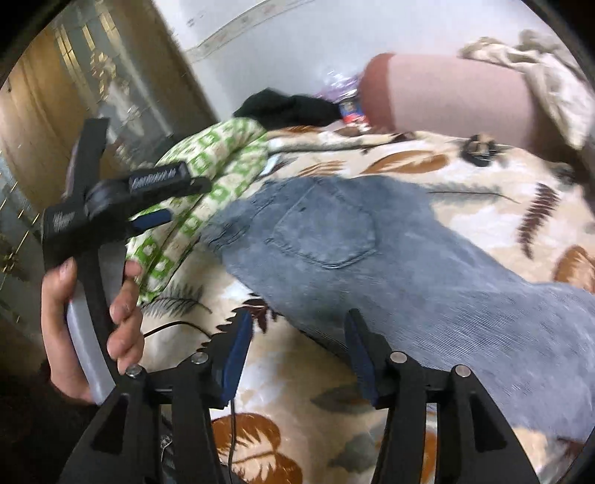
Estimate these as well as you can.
[request] Where along the depth axis is the bed near (289,390), counting from the camera?
[reply] 19.5 centimetres
[request] When you look at this photo, can you tell me which of the two, the point at (363,279) or the point at (414,415), is positioned farther away from the camera that took it?
[reply] the point at (363,279)
[request] For this image, is the camera closer to the point at (389,73) or not, when compared with the point at (388,335)? Yes or no?
[reply] no
[request] The point at (265,288) — depth?
[reply] 23.4 centimetres
[request] Find the distance between the point at (281,223) and the camera.
[reply] 28.2 centimetres
